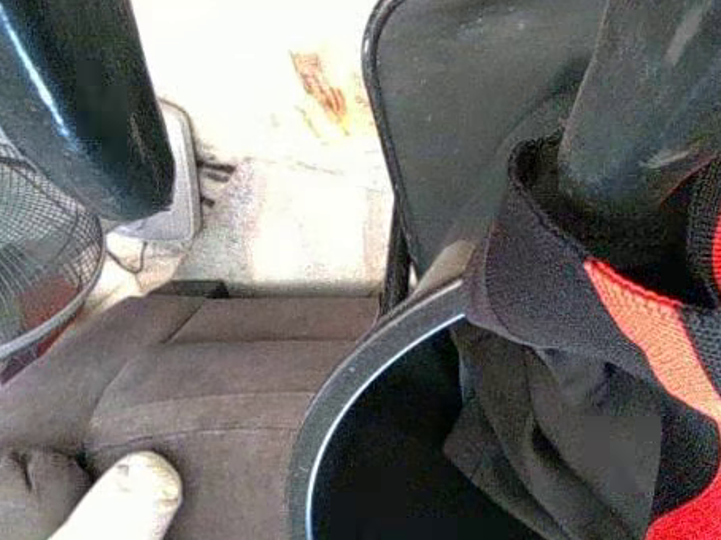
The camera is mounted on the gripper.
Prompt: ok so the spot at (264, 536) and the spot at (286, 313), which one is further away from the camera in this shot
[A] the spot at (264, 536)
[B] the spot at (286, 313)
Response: [B]

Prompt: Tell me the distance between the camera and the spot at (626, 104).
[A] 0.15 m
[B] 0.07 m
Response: [B]

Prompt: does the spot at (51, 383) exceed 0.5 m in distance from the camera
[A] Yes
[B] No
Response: [A]

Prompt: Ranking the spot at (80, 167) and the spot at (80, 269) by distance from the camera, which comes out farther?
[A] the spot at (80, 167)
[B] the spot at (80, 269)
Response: [B]

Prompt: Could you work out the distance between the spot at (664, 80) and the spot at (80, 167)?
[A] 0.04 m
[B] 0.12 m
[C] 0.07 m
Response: [C]

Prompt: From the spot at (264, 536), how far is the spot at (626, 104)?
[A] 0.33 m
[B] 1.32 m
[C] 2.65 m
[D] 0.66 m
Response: [D]

